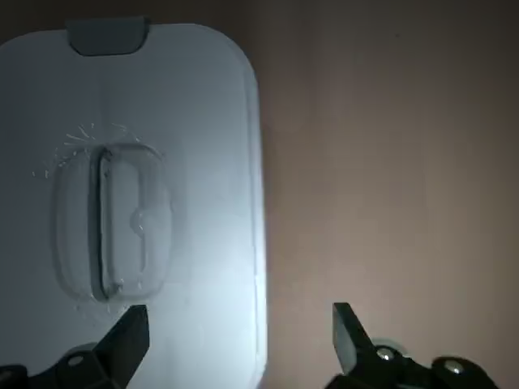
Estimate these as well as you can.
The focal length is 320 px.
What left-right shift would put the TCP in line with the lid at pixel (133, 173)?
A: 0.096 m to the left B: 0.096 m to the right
A
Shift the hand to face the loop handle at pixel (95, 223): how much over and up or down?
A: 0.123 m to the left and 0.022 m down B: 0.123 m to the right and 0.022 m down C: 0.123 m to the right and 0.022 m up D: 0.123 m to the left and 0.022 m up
D
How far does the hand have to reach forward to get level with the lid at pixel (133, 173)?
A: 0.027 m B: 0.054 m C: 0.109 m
C
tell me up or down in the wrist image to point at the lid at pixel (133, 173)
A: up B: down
A
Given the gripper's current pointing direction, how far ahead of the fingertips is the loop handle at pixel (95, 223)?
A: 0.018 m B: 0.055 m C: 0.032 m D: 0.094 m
D
